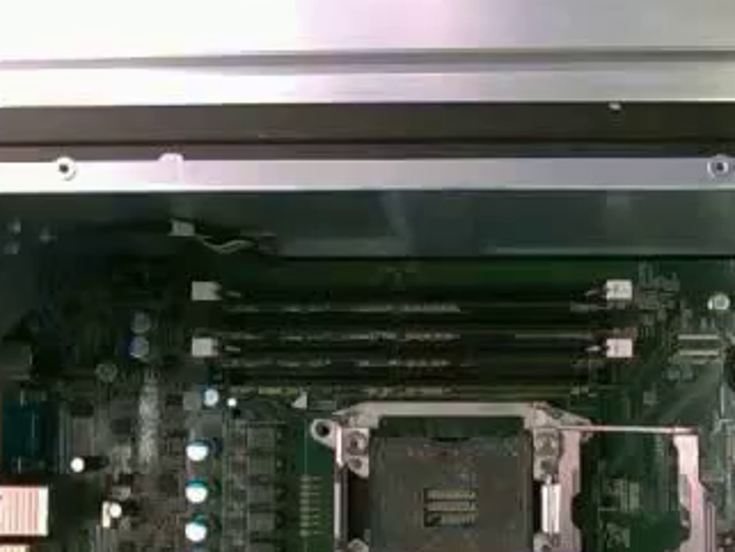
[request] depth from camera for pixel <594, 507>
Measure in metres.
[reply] about 0.321 metres
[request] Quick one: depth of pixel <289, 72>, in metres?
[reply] about 0.376 metres
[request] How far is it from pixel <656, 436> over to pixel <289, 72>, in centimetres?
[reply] about 20.3 centimetres
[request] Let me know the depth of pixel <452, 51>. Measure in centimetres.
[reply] about 37.1 centimetres
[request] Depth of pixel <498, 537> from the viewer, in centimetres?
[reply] about 32.0 centimetres
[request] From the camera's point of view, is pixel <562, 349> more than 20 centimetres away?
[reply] yes
